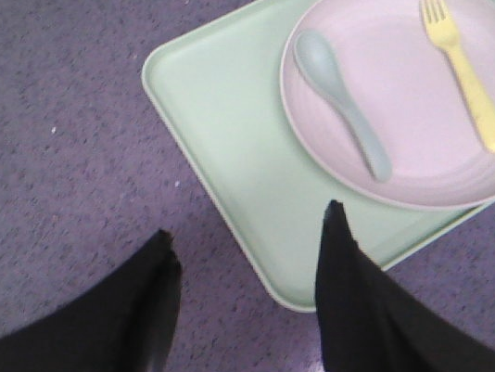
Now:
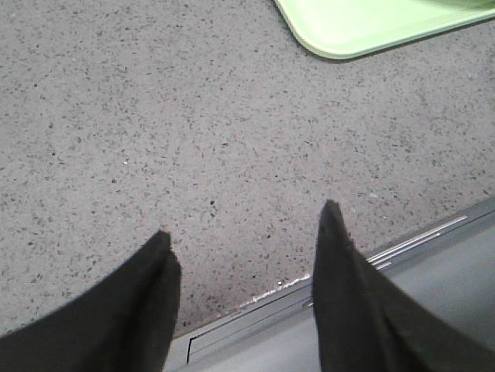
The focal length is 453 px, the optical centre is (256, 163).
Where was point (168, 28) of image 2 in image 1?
hidden
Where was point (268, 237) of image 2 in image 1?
out of view
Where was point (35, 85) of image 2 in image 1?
out of view
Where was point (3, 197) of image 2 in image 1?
out of view
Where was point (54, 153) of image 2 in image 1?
out of view
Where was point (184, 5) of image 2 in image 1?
hidden
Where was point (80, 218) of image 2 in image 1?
out of view
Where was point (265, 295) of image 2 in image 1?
out of view
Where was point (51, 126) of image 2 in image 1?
out of view
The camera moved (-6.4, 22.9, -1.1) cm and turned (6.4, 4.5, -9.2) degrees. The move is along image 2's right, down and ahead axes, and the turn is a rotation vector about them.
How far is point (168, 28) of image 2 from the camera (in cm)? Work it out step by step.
In image 1: hidden, so can't triangulate
Depth by eye ≈ 33.4 cm
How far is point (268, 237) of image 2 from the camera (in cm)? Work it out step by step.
In image 1: out of view, so can't triangulate
Depth by eye ≈ 27.3 cm
